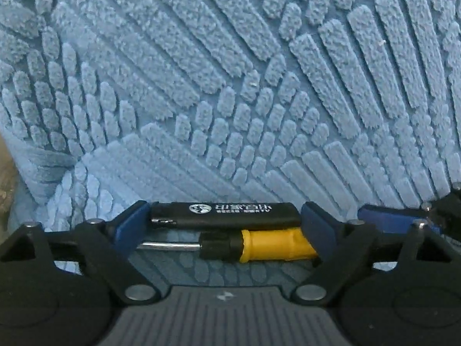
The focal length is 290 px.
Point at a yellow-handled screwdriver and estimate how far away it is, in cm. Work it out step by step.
Pixel: (288, 244)
Opposite edges: (226, 232), (228, 261)
Size in pixels = √((228 - 226)² + (261 - 232)²) = 29 px
Actual size ≈ 1.5 cm
Distance from the camera = focal length × actual size / size in pixels = 290 × 1.5 / 29 = 15.0 cm
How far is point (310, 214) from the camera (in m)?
0.132
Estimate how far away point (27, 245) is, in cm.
7.7
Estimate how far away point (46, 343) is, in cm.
3.8
